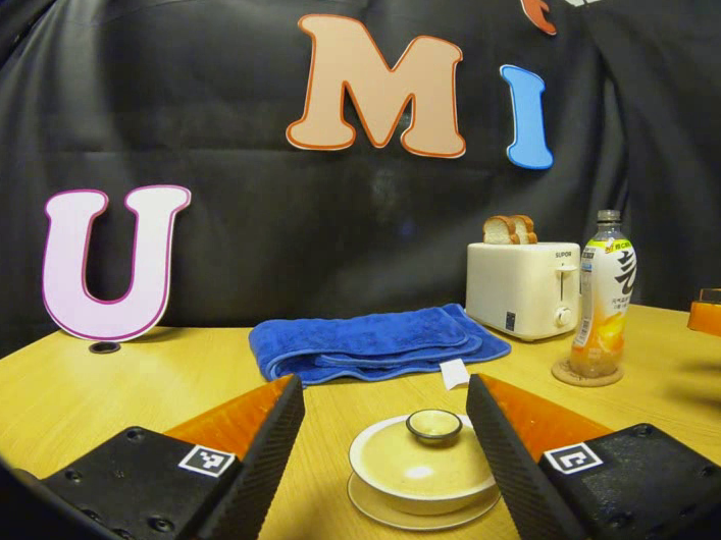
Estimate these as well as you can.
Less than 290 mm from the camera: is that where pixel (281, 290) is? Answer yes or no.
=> no
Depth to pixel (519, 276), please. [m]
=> 0.491 m
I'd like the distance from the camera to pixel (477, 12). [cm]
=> 58.7 cm
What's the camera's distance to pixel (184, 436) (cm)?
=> 8.8 cm
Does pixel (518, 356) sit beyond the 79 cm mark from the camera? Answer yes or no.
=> no
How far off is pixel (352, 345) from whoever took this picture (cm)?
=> 42.9 cm
